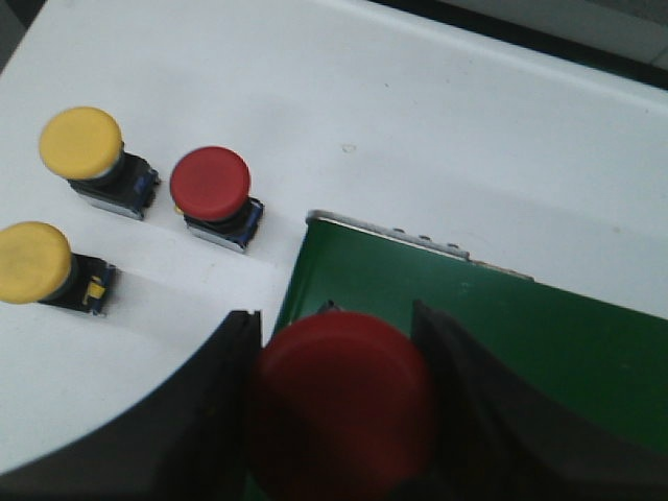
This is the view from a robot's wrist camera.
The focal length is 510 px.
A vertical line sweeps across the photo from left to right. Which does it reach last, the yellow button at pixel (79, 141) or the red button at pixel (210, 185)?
the red button
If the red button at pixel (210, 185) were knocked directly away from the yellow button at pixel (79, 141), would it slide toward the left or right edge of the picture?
right
